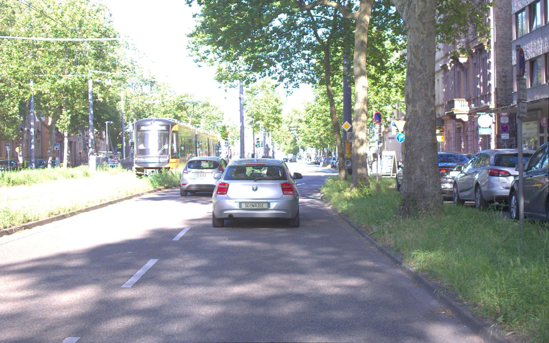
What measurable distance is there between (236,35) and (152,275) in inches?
1085

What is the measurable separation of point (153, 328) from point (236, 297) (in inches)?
79.4

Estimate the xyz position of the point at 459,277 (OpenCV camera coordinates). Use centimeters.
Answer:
(199, 117, 1047)

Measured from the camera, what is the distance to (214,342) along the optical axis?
8.00m

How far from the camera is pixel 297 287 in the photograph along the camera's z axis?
11381 mm

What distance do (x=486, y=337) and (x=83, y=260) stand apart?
7.48 m

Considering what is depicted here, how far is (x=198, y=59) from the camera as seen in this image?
206 feet

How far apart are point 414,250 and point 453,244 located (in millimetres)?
722

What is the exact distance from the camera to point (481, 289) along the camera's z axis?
9.44 m

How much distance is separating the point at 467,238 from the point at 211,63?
5041 centimetres

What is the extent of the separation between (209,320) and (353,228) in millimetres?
11603

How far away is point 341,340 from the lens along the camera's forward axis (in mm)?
8236

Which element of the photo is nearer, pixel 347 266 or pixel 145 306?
pixel 145 306

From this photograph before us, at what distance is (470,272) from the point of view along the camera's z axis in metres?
10.8

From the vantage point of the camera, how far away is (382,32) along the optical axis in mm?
38161

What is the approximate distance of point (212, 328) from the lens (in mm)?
8738

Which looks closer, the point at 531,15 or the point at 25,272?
the point at 25,272

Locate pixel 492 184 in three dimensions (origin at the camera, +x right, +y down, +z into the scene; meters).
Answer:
(5.10, 0.38, 22.68)

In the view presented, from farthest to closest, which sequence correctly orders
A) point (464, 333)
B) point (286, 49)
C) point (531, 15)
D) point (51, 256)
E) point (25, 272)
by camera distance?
point (531, 15)
point (286, 49)
point (51, 256)
point (25, 272)
point (464, 333)

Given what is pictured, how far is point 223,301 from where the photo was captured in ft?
33.7

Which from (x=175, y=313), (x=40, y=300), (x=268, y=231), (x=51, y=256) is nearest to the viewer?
(x=175, y=313)

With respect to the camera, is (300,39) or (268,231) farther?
(300,39)

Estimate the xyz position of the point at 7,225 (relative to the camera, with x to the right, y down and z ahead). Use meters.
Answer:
(-4.87, 1.05, 18.00)
